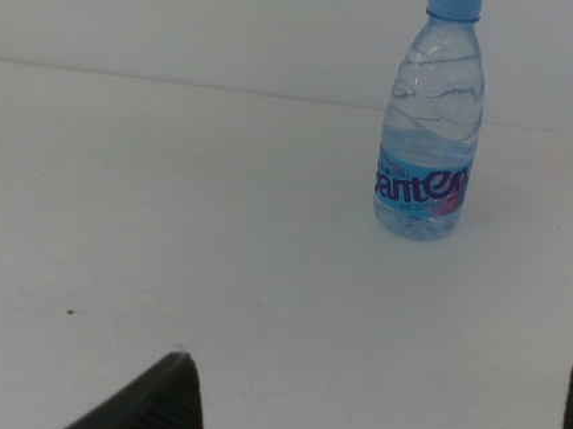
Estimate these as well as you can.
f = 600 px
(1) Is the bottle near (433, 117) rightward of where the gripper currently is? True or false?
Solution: True
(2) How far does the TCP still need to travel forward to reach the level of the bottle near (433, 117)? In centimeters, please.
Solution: Approximately 28.9 cm
